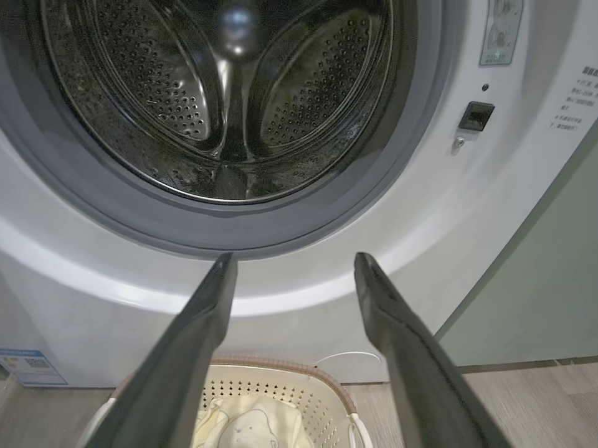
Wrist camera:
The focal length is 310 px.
[INFO] the point at (486, 48) depth estimate: 205 millimeters.
[INFO] the point at (573, 217) camera depth: 301 millimeters.
[INFO] 3D dist the point at (39, 100) to the point at (465, 85): 324 millimeters.
